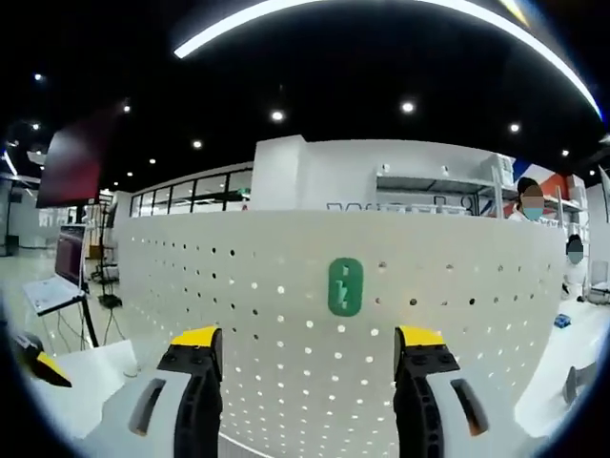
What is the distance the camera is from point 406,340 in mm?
83

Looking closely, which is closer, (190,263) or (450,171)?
(190,263)

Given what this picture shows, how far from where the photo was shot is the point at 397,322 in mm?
130

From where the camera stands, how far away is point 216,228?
185mm

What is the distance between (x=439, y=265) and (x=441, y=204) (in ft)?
8.743

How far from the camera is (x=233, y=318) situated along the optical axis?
176mm

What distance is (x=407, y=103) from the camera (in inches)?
68.19

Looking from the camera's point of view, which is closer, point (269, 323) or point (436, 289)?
point (436, 289)

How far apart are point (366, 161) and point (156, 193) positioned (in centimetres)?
552.7

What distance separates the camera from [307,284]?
0.153 metres

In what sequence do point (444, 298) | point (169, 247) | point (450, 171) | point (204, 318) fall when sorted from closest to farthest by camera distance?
point (444, 298), point (204, 318), point (169, 247), point (450, 171)

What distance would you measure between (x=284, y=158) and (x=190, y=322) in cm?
268.0

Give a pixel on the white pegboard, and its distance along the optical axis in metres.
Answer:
(286, 382), 0.156 metres

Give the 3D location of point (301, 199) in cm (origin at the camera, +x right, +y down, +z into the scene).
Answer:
(-8.7, -48.4, 265.7)

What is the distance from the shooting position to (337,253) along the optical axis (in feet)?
0.482

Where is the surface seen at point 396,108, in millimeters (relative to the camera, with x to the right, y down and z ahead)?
(1178, -1718, 2122)

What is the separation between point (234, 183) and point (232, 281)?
3.959 m

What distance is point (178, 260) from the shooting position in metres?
0.205
